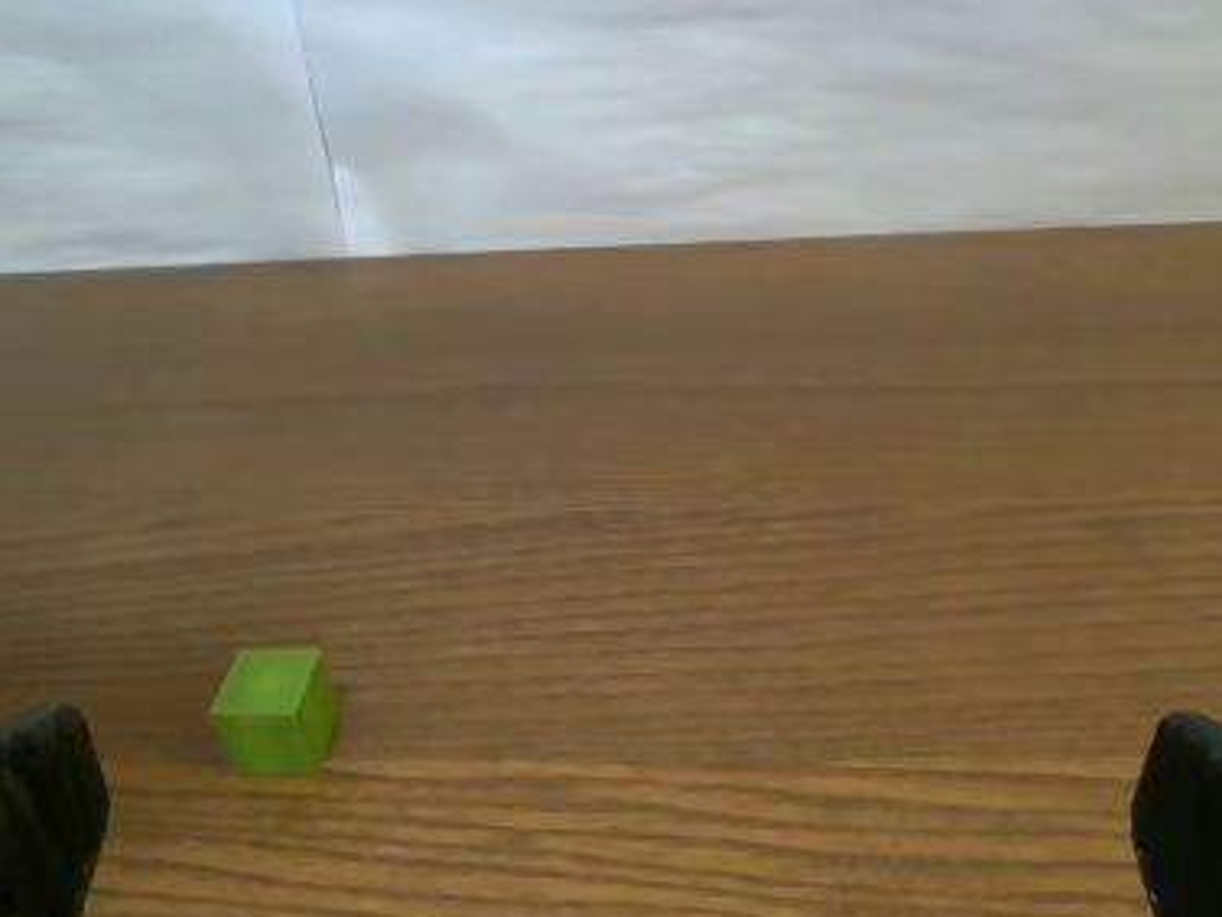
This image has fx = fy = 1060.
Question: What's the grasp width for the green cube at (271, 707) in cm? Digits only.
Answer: 3.8

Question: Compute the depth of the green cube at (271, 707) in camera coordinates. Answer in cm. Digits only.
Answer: 30.8

